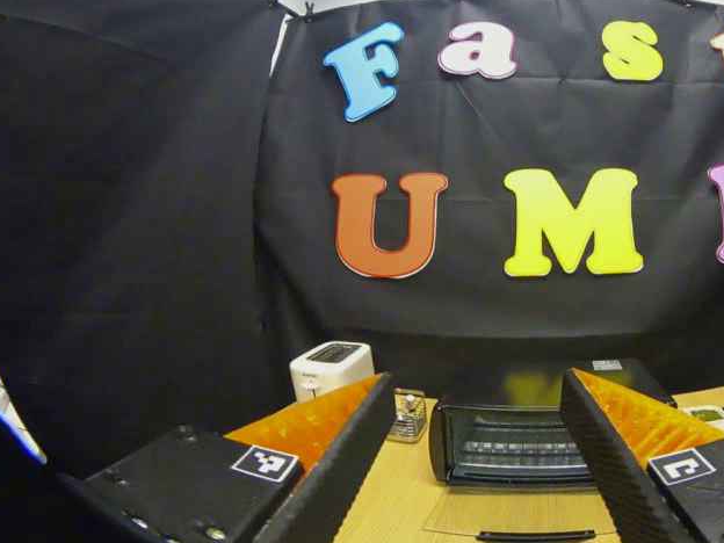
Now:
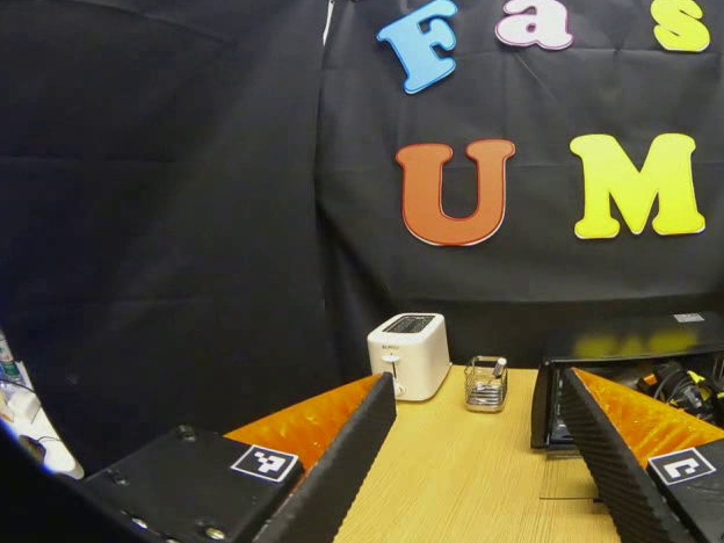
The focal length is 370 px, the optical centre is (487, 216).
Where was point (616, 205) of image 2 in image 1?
[549, 243]
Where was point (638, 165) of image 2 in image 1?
[575, 201]
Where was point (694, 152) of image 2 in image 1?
[636, 188]
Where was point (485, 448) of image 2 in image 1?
[398, 477]
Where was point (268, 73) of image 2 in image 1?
[214, 98]
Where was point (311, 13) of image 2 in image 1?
[262, 34]
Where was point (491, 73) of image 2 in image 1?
[430, 102]
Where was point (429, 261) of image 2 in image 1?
[360, 292]
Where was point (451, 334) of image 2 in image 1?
[378, 365]
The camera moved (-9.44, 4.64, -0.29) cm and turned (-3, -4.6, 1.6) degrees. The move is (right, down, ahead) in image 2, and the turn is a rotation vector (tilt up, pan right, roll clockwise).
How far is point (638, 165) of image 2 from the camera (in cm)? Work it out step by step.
Match in image 1: (575, 201)
Lens distortion: too large to triangulate
Depth ≈ 82.7 cm
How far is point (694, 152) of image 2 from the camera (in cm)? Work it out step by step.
Match in image 1: (636, 188)
Lens distortion: too large to triangulate
Depth ≈ 80.9 cm
